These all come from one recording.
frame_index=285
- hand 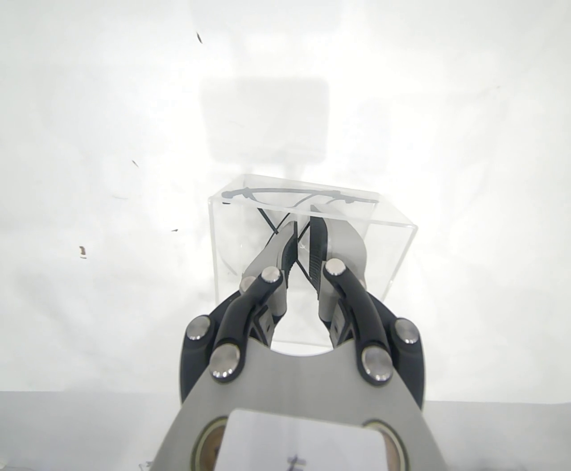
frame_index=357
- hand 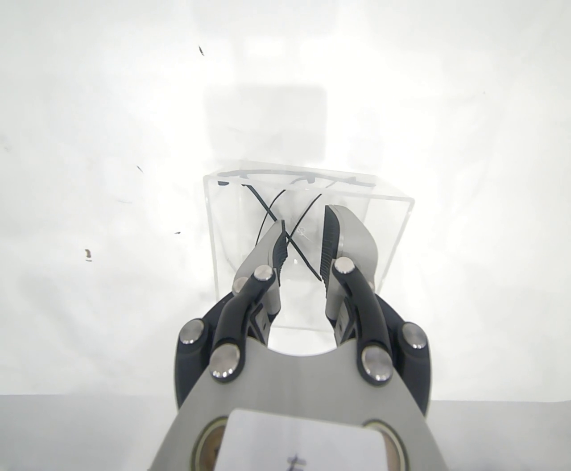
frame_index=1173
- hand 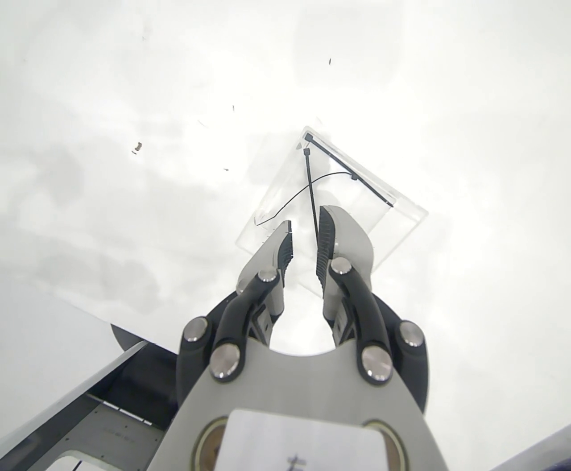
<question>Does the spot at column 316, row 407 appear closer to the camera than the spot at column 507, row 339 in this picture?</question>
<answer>Yes</answer>
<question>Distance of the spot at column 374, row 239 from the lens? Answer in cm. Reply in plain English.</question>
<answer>The spot at column 374, row 239 has a depth from the camera of 17.5 centimetres.</answer>
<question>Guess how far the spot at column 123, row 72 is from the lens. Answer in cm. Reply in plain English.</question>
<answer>The camera sees the spot at column 123, row 72 at a depth of 15.1 centimetres.</answer>
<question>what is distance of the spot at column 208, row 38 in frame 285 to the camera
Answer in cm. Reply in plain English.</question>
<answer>Measured from the camera, the spot at column 208, row 38 in frame 285 is 9.3 centimetres away.</answer>
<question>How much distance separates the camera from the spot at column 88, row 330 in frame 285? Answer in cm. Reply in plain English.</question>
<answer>The spot at column 88, row 330 in frame 285 sits 19.0 centimetres from the camera.</answer>
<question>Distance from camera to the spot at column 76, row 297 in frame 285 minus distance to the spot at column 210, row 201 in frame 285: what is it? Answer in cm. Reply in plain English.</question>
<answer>From the viewpoint, the spot at column 76, row 297 in frame 285 is farther than the spot at column 210, row 201 in frame 285 by approximately 4.1 centimetres.</answer>
